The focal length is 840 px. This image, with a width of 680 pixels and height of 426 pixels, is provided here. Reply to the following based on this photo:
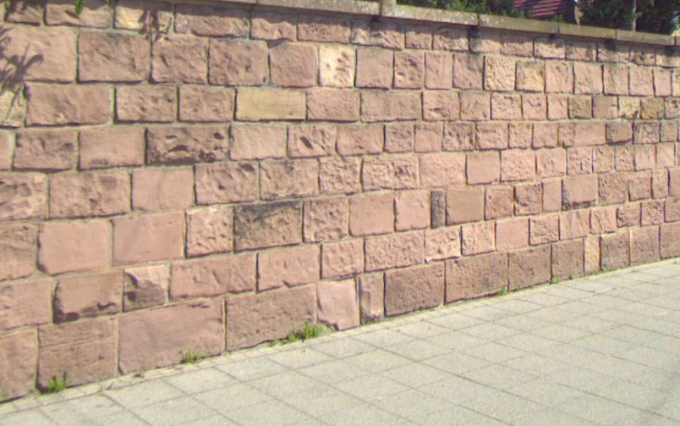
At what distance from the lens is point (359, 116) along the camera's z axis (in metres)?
5.19

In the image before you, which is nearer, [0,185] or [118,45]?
[0,185]

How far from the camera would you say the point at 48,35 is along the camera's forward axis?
4.01 m

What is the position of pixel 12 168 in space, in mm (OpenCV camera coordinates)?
(-1513, -209, 3981)

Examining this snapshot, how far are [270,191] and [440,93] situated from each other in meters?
1.48

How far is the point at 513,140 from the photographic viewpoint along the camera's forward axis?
607 cm

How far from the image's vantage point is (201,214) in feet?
14.9

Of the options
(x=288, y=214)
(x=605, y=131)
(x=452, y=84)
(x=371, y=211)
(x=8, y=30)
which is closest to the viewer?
(x=8, y=30)

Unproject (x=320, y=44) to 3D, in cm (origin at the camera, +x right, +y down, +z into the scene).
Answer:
(-12, -97, 497)

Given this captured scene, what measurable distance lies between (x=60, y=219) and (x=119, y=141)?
0.46 meters

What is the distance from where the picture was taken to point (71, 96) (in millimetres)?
4095

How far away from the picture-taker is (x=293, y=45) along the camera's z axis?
4.82 meters

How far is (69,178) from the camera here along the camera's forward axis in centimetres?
415

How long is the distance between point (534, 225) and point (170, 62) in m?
3.13

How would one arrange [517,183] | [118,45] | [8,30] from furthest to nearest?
[517,183]
[118,45]
[8,30]

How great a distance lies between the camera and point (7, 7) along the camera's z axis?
3887 millimetres

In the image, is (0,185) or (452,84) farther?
(452,84)

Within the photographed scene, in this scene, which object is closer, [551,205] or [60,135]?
[60,135]

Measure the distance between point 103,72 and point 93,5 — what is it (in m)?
0.32

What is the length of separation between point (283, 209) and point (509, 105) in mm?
2067

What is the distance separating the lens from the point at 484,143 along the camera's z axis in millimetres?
5882

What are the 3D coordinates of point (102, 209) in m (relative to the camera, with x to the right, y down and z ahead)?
(-1.17, -0.03, 4.25)

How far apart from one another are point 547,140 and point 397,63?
1.61m
